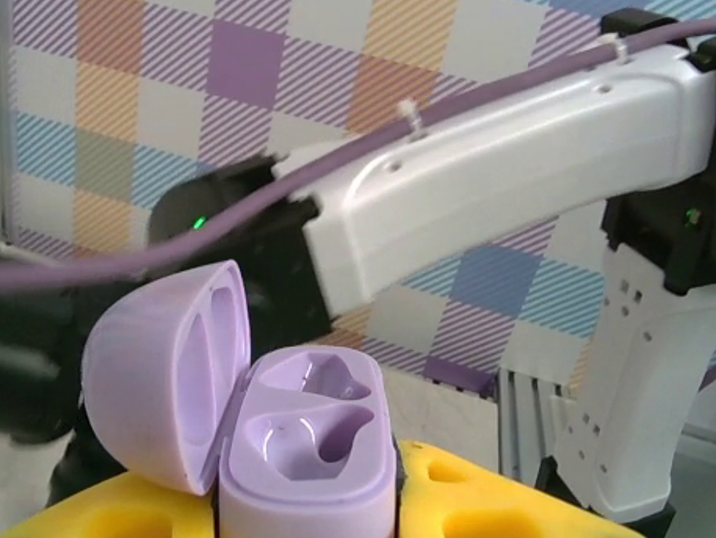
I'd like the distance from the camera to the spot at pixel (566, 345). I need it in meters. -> roughly 0.786 m
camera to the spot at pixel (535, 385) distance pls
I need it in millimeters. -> roughly 797 mm
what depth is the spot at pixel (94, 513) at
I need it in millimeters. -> roughly 67 mm
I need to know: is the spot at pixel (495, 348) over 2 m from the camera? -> no
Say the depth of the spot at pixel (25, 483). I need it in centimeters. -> roughly 49.6 cm
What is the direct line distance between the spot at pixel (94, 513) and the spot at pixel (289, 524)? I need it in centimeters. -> roughly 2.3 cm
